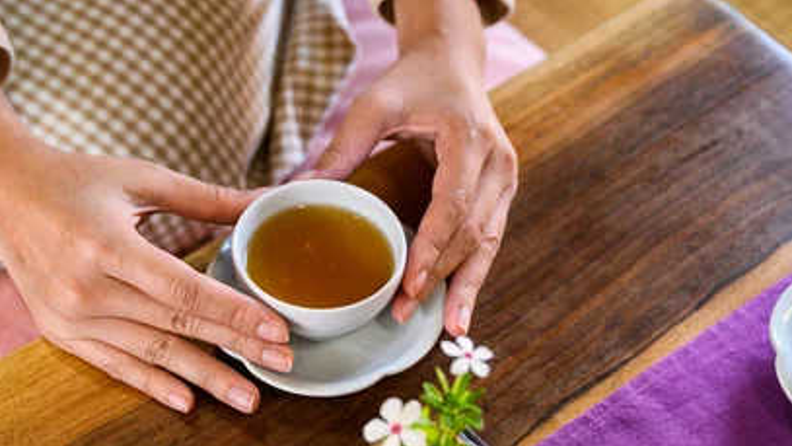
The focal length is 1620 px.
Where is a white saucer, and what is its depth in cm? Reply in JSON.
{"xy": [347, 349], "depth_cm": 80.0}
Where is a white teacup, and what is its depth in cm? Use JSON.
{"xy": [325, 197], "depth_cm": 80.9}
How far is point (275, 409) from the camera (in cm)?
79.6
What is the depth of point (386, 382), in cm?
80.5
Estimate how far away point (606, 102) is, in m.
0.914
